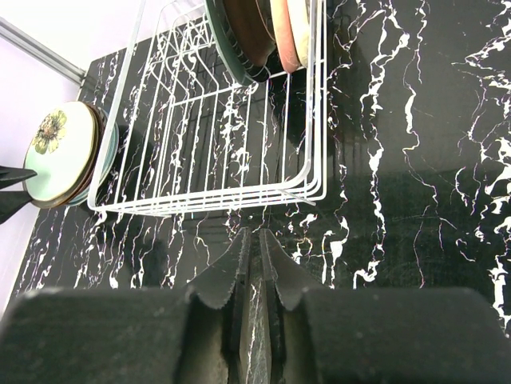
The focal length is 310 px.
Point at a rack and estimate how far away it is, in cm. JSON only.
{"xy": [211, 144], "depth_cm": 49.2}
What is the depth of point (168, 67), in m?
0.621
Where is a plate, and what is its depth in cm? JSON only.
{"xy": [62, 146], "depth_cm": 60.0}
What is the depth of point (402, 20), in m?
0.395
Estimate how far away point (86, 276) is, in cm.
54.3
